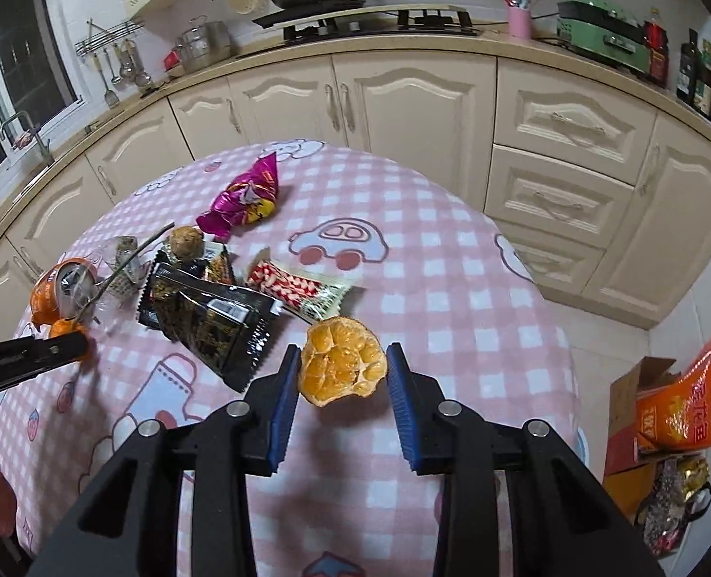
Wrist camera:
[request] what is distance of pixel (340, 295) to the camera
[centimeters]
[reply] Roughly 16.0 cm.
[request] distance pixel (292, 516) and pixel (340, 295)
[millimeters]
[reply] ~113 mm
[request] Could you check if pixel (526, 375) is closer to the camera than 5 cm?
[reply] no
